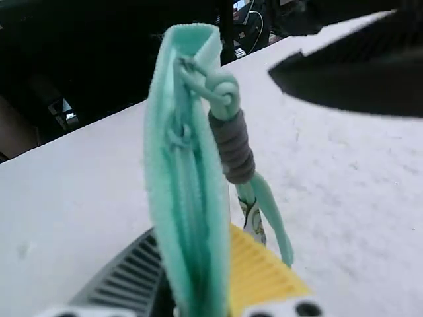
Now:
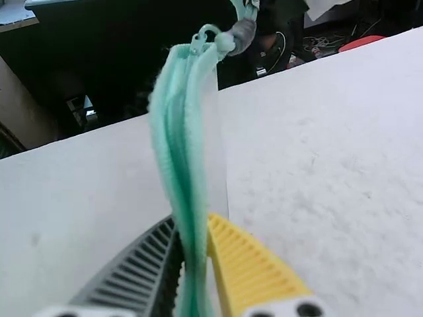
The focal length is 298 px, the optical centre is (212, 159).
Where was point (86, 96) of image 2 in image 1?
[64, 100]
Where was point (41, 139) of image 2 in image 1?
[22, 146]
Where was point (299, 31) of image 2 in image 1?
[276, 8]
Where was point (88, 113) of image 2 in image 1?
[68, 116]
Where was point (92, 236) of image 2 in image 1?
[82, 239]
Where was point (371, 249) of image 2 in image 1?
[363, 220]
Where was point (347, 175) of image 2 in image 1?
[333, 148]
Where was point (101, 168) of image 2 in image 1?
[84, 170]
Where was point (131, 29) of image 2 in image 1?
[100, 23]
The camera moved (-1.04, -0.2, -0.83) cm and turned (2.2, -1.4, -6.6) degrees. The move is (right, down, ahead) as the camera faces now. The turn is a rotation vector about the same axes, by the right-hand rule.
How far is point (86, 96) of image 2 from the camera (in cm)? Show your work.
Match in image 1: (64, 100)
Lens distortion: small
With the camera's turn undone = (64, 100) rotated by (-2.2, 1.4, 6.6) degrees = (81, 97)
Disparity in x = 81 - 86 = -5 px, too small to triangulate
Estimated depth ≈ 70.1 cm
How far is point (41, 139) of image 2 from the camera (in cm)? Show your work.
Match in image 1: (22, 146)
Lens distortion: small
With the camera's turn undone = (22, 146) rotated by (-2.2, 1.4, 6.6) degrees = (35, 137)
Disparity in x = 35 - 41 = -6 px, too small to triangulate
Estimated depth ≈ 112.3 cm
